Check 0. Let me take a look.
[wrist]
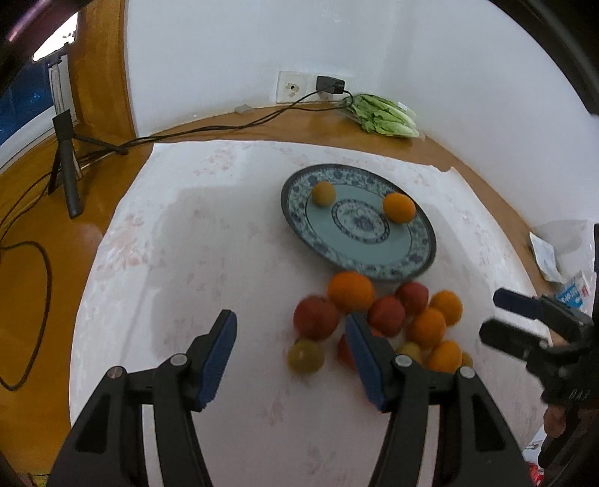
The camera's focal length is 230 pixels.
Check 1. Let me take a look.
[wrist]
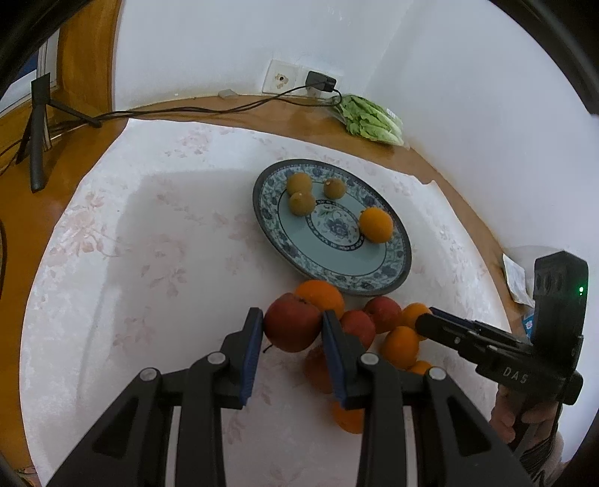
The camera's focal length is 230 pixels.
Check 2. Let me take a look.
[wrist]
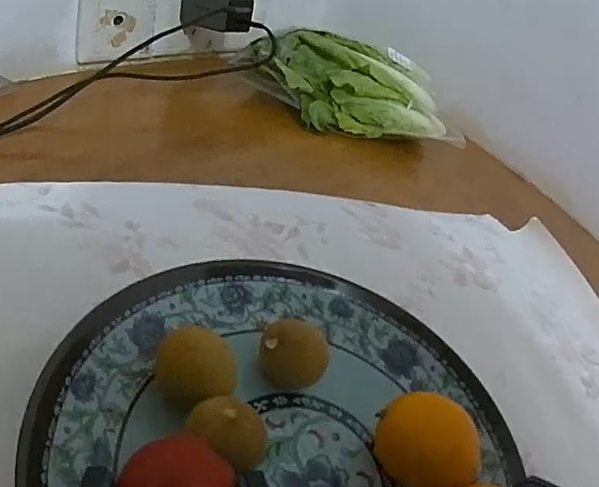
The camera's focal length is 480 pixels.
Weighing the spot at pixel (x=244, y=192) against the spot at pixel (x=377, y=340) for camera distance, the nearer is the spot at pixel (x=377, y=340).
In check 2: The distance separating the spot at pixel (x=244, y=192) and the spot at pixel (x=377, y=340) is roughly 123mm.
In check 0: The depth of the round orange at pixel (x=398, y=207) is 222mm.
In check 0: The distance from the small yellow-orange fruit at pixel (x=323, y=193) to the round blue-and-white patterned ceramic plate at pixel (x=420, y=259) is 120mm.
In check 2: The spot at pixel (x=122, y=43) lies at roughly 427mm from the camera.
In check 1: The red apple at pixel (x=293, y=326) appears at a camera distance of 107mm.
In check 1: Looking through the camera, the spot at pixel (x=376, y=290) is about 180mm away.
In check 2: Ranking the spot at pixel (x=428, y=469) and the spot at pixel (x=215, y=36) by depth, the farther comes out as the spot at pixel (x=215, y=36).
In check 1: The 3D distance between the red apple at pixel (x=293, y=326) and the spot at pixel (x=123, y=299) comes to 115mm.
